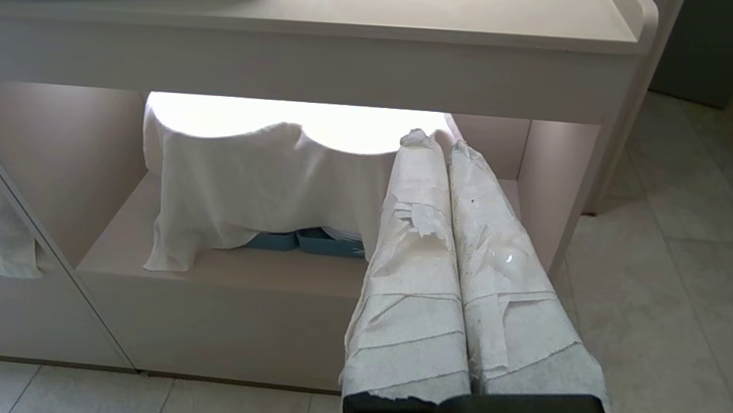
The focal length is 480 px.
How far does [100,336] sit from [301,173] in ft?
2.082

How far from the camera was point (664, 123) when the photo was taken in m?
1.777

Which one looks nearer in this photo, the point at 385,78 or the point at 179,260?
the point at 385,78

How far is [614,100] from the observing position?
51.7 centimetres

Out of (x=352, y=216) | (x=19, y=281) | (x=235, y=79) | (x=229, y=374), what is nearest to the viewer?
(x=235, y=79)

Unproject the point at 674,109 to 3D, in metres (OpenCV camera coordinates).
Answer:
(1.225, -0.386, 1.833)

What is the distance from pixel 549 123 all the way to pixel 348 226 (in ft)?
1.254

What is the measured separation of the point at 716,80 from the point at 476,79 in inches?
74.93

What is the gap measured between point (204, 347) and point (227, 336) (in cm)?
8.2

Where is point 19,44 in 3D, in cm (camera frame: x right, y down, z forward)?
(-39.7, -18.6, 58.3)

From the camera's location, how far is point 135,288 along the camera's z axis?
3.071 ft

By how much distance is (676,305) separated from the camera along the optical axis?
1.276 m

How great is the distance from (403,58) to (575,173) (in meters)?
0.288

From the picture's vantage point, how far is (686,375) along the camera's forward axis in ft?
3.796

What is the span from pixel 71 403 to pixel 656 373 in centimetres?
138.5

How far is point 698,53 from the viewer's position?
180.2cm

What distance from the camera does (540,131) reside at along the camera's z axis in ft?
2.822

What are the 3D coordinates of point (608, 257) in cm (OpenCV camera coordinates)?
(71.1, 14.9, 138.3)

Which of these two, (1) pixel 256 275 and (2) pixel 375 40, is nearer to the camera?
(2) pixel 375 40

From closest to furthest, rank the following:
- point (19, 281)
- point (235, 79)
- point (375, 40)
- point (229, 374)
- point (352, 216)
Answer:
point (375, 40) < point (235, 79) < point (352, 216) < point (19, 281) < point (229, 374)

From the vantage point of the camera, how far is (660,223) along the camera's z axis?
1466mm

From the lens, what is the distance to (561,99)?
526 millimetres

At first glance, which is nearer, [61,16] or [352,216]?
[61,16]
